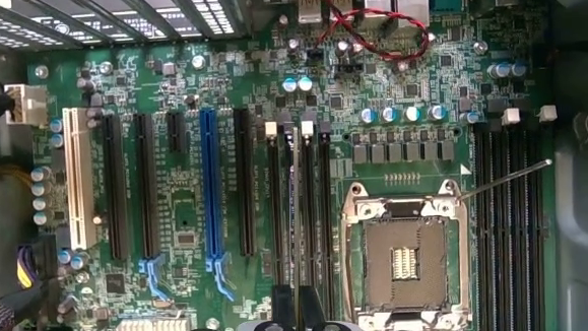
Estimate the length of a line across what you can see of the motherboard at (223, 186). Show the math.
Actual size ~ 31.8 cm
Edges: (33, 188), (552, 184)
Size in pixels = sqrt((552 - 33)**2 + (188 - 184)**2) = 519 px
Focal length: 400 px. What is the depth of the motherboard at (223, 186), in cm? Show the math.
Depth = focal length * actual size / size in pixels = 400 * 31.8 / 519 = 24.5 cm
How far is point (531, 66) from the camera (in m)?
0.238
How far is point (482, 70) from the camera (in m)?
0.240
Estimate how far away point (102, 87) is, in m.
0.251
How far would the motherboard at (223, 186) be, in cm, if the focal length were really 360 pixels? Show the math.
Depth = focal length * actual size / size in pixels = 360 * 31.8 / 519 = 22.1 cm
